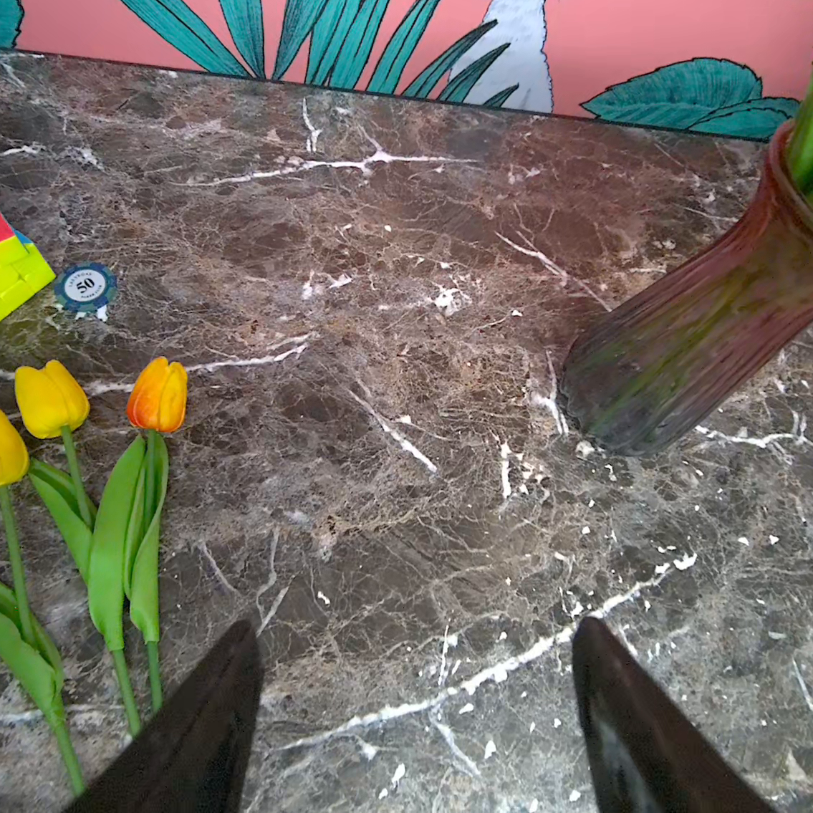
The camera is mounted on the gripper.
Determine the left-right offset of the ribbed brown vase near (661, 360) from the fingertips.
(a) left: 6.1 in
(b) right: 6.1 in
b
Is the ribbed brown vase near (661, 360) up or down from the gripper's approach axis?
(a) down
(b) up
a
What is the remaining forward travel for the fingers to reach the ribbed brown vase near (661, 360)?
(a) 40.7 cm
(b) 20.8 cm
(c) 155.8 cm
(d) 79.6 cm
b
